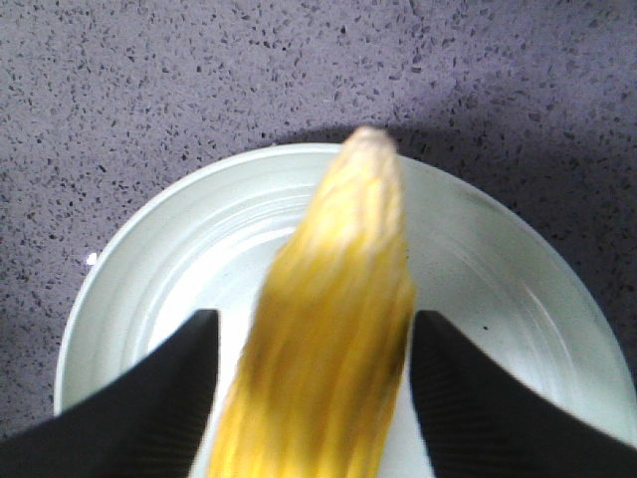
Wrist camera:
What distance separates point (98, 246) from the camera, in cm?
22.4

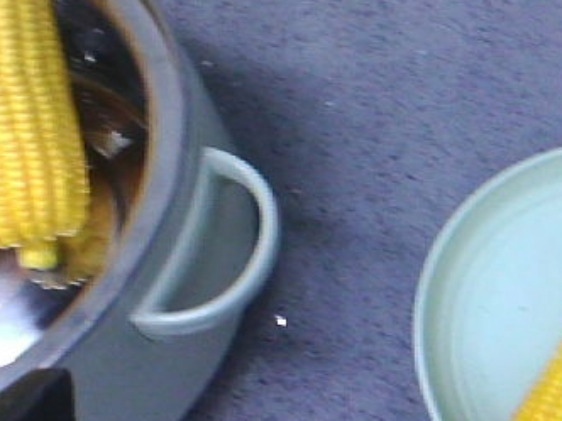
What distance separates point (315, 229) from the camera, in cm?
44.0

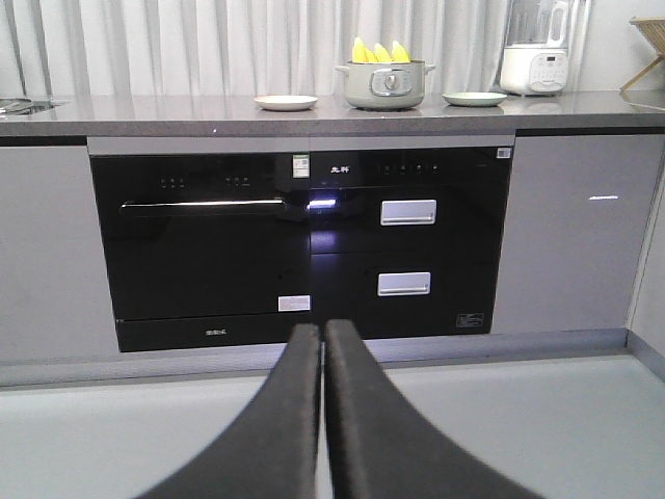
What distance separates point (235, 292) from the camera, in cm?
155.3

